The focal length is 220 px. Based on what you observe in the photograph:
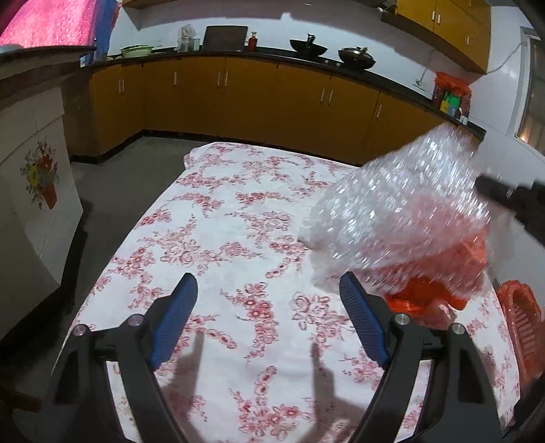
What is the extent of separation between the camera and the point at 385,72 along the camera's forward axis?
4.975ft

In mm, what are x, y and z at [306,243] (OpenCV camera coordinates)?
(38, 24, 236)

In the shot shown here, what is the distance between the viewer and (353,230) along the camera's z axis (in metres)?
0.195

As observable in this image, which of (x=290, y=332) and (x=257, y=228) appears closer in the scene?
(x=290, y=332)

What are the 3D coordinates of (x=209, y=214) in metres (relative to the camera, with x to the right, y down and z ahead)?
(-0.075, -0.008, 0.252)

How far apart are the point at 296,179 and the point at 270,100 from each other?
52.31 inches

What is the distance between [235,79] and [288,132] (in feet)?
1.875

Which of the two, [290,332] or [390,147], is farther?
[390,147]

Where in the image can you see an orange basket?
(521,314)

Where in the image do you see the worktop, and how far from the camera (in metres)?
[234,237], 0.232 metres

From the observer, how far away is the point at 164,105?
1466 mm

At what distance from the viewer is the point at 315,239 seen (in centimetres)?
22.8

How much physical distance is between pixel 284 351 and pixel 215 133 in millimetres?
1733

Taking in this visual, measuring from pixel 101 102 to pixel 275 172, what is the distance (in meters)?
1.546

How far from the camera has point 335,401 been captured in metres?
0.115

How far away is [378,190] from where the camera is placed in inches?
7.66

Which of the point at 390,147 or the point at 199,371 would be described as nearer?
the point at 199,371

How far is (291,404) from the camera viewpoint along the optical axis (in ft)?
0.367

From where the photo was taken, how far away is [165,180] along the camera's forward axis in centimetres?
117.9
